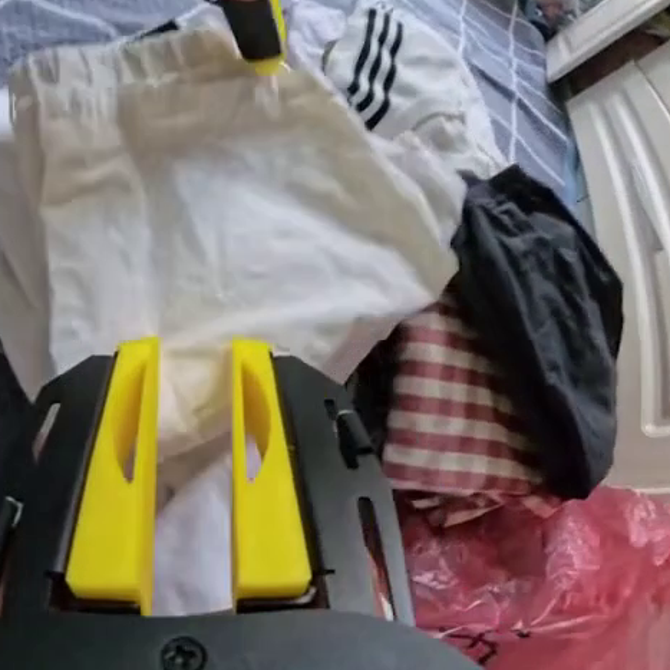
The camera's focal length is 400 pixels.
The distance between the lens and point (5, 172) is 0.156 m.
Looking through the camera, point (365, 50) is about 0.356 m away.
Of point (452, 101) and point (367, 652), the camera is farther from point (452, 101).
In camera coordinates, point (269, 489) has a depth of 0.073 m.
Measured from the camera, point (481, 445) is 0.306 m away.
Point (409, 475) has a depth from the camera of 0.288 m.
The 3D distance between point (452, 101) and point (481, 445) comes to 0.360 m.
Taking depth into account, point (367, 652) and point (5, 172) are 0.249 m apart.
